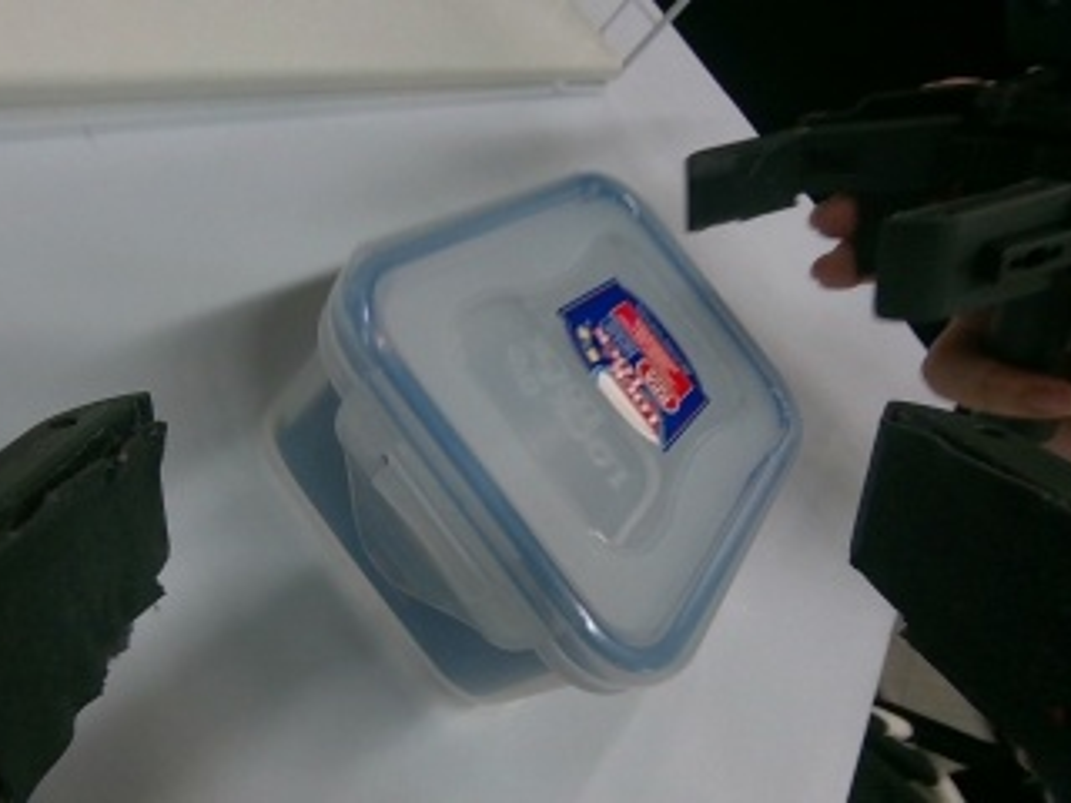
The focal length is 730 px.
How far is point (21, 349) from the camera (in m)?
0.137
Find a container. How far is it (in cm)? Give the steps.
Location: (537, 443)
Opposite edges: (388, 242), (699, 640)
Span in pixels = √((699 − 388)² + (640 − 242)²) = 505 px
Real span ≈ 9.2 cm
Distance from the camera = focal length × real span ÷ span in pixels = 730 × 9.2 ÷ 505 = 13.3 cm
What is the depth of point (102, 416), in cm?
8.2
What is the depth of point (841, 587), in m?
0.266
